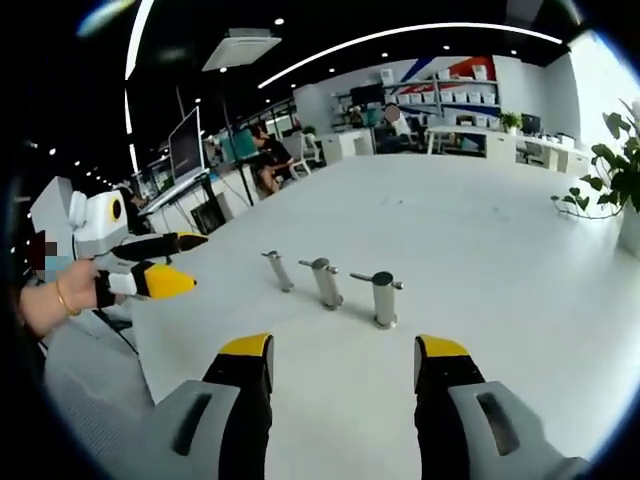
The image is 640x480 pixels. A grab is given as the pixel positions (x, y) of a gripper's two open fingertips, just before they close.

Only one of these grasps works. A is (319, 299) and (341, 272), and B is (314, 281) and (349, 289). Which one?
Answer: A

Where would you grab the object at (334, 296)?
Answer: [[293, 280], [353, 287]]

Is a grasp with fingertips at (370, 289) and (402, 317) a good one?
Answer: Yes

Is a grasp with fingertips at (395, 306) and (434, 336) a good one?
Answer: No

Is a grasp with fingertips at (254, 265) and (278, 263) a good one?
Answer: No

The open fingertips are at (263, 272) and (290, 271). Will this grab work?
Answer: Yes

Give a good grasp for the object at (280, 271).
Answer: [[261, 278], [296, 265]]

